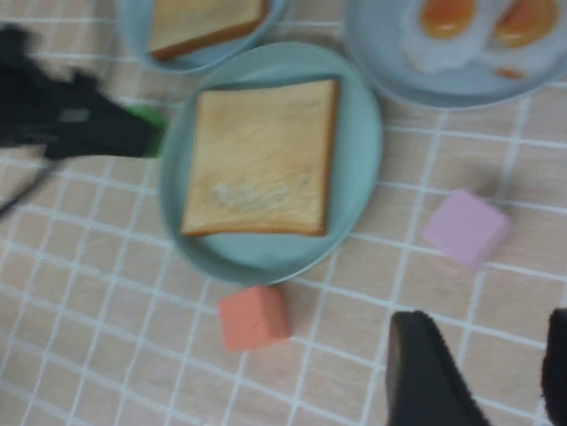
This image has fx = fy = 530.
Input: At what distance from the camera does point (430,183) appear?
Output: 0.364 m
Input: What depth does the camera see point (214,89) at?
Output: 0.453 m
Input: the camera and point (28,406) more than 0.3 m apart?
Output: yes
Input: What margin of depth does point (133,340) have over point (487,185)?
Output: 0.091 m
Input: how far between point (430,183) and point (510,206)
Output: 0.052 m
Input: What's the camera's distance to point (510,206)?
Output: 0.339 m
